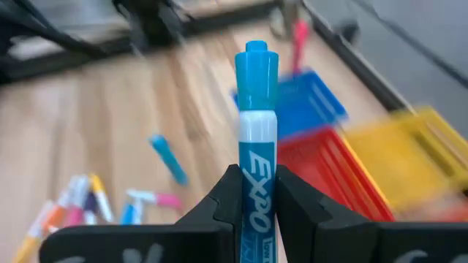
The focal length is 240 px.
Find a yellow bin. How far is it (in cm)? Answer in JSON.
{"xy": [410, 150], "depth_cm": 37.5}
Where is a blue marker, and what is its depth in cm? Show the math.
Location: (257, 61)
Opposite edges: (239, 151), (276, 151)
Size in pixels = 276 - 239 = 37 px
True size ≈ 1.5 cm
Depth = focal length × true size / size in pixels = 240 × 1.5 / 37 = 9.7 cm
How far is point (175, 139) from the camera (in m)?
0.421
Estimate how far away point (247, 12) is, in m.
0.608
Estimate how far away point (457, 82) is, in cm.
156.2
